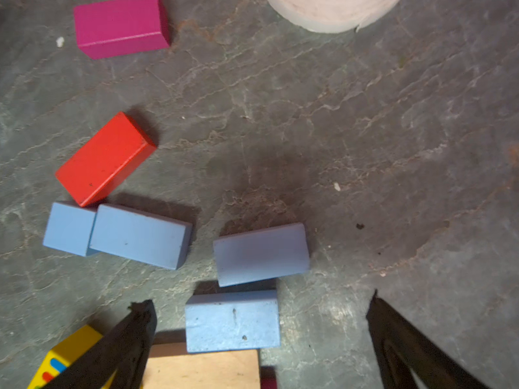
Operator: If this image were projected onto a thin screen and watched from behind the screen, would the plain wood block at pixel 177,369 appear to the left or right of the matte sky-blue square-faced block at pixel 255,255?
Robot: Right
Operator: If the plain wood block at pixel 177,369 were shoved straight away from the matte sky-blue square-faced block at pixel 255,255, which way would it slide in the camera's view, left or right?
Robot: Left
